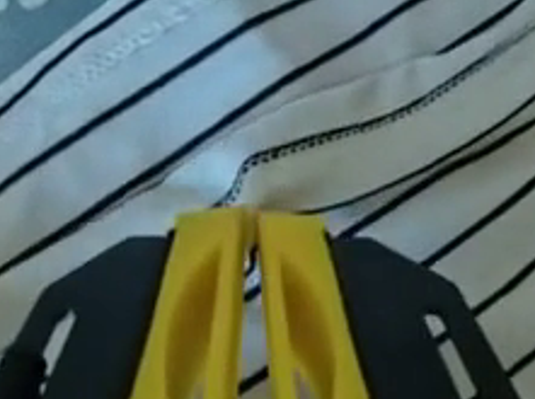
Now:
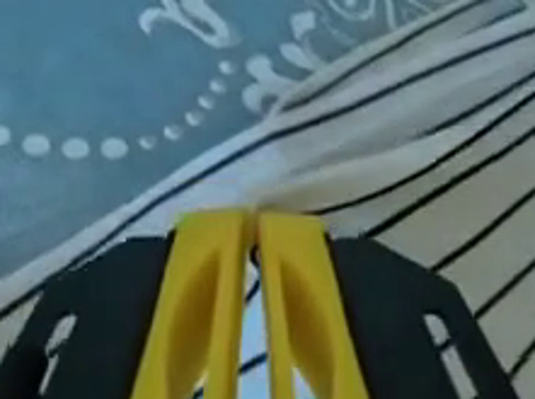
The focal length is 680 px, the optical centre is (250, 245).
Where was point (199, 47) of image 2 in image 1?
out of view
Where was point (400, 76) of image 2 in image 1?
out of view
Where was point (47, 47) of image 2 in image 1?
out of view
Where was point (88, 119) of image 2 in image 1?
out of view
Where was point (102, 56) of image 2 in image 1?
out of view
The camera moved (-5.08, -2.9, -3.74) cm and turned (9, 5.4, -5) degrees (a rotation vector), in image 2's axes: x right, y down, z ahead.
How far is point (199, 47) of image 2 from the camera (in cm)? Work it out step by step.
Match in image 1: out of view, so can't triangulate
Estimated depth ≈ 37.3 cm
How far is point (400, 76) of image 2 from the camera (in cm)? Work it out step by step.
Match in image 1: out of view, so can't triangulate
Estimated depth ≈ 39.0 cm
